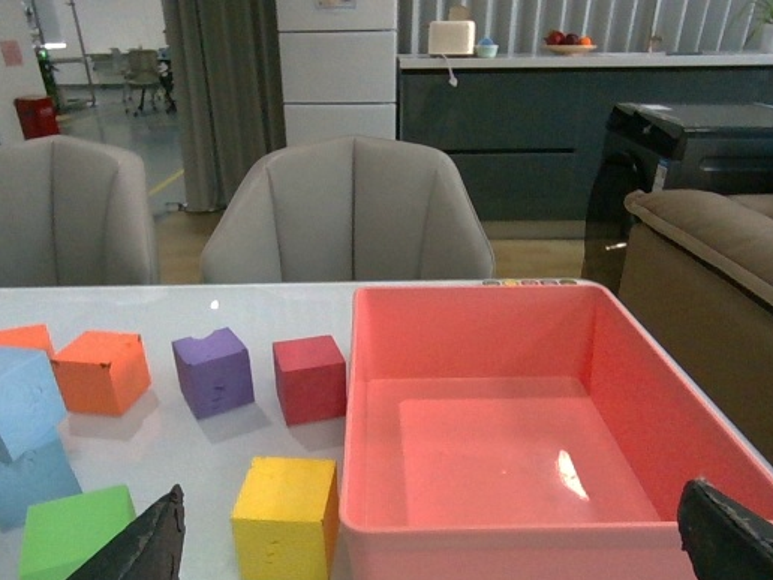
- fingertip-to-green block at (74, 540) displacement: Left 18.1 cm, down 20.0 cm, forward 18.1 cm
- the pink bin at (525, 564) separation from fingertips: 25.1 cm
